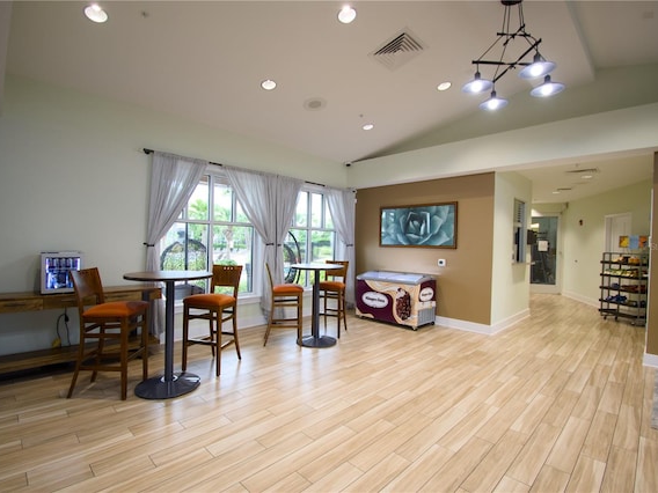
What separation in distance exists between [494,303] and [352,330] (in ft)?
6.91

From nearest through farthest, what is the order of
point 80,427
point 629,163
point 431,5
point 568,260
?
point 80,427 → point 431,5 → point 629,163 → point 568,260

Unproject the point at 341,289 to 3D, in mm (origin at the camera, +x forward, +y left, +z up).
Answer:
(4619, -169, -620)

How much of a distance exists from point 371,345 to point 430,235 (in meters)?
2.21

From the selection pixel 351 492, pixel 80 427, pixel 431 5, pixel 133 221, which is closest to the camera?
pixel 351 492

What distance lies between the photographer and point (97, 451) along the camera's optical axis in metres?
1.92

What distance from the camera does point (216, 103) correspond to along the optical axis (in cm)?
385

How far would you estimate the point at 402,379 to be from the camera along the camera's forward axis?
311cm

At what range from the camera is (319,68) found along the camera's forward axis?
349cm

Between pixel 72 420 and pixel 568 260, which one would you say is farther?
pixel 568 260

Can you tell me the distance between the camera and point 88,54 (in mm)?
2897

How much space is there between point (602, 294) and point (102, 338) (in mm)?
8433

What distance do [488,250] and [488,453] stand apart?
3.28 metres

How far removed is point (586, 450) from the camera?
2110mm

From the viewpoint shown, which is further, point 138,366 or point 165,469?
point 138,366

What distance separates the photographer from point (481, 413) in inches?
98.8

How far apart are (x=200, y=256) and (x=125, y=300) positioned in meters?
1.21

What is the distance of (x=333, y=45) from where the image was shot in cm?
319

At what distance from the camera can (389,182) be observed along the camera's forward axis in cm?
565

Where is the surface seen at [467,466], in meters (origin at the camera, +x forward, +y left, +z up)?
(1.91, -0.81, -1.29)

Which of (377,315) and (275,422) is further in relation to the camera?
(377,315)

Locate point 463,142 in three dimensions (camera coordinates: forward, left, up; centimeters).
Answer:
(477, -196, 151)

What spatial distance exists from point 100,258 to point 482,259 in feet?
16.2
